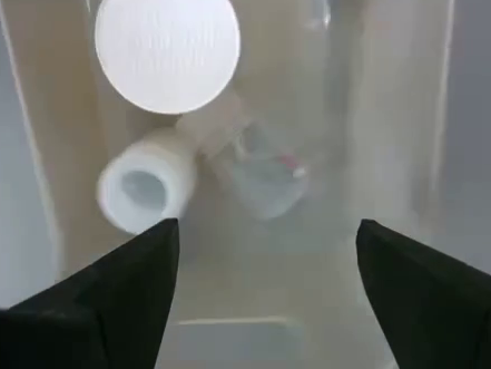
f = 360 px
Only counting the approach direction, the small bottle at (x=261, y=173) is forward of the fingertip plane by 9 centimetres.
